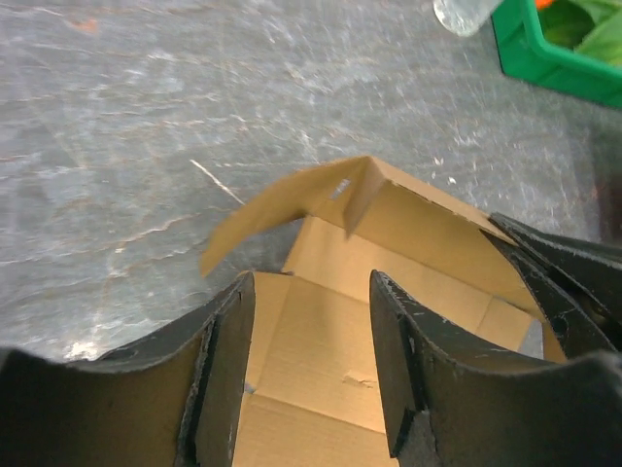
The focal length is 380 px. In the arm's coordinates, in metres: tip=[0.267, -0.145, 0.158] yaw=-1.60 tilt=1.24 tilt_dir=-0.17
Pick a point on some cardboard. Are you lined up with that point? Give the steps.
Cardboard: at (312, 413)
Going straight down, the gripper lands at: (239, 324)
Offset right in the picture: about 0.056 m
Offset up in the picture: about -0.061 m
Picture right, in the arm's axes = (cos(yaw), sin(yaw)) = (cos(-1.60), sin(-1.60)) = (-0.029, -1.000)
Picture up, in the arm's axes = (-sin(yaw), cos(yaw)) = (1.000, -0.029)
Move = offset right * picture right + offset up * picture up = 0.056 * (-0.029, -1.000) + (-0.061) * (1.000, -0.029) = (-0.063, -0.054) m
Target = tip + move = (0.267, -0.145) + (-0.063, -0.054) = (0.204, -0.199) m
Length of the move = sqrt((-0.063)^2 + (-0.054)^2) = 0.083 m
Lined up (within 0.02 m)? 0.083 >= 0.02, so no
